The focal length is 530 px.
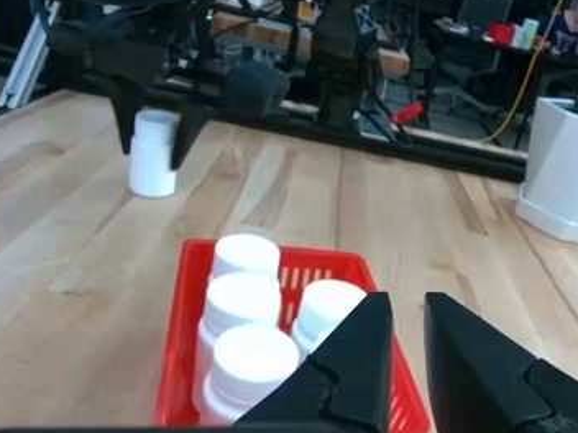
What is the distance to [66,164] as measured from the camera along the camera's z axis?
55.1 cm

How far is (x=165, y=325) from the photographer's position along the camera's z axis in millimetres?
355

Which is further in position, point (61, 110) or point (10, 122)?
point (61, 110)

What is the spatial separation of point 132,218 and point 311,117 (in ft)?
1.237

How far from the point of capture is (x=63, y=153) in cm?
57.3

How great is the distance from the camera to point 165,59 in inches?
16.19

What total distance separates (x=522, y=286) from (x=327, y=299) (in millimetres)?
302

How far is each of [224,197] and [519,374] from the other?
1.597 feet

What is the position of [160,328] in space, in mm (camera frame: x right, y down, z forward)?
(-80, 72, 351)

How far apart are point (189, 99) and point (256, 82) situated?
0.064 metres

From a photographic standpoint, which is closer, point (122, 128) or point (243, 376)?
point (243, 376)

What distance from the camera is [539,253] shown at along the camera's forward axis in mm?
540

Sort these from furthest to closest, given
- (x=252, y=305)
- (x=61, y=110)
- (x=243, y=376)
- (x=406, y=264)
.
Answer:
1. (x=61, y=110)
2. (x=406, y=264)
3. (x=252, y=305)
4. (x=243, y=376)

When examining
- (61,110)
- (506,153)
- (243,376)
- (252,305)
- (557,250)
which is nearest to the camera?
(243,376)

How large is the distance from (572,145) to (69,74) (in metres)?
0.641

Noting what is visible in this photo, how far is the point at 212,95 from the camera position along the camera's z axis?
1.492ft

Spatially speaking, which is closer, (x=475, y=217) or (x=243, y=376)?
(x=243, y=376)

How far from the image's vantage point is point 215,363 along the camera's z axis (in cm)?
22.6

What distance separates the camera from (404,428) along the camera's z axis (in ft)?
0.741

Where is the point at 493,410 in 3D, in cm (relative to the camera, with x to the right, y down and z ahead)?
(2.6, 2.5, 6.5)

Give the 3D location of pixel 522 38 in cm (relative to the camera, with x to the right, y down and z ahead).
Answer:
(152.5, -116.6, 331.1)

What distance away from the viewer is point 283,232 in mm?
497

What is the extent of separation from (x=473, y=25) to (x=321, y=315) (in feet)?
11.738
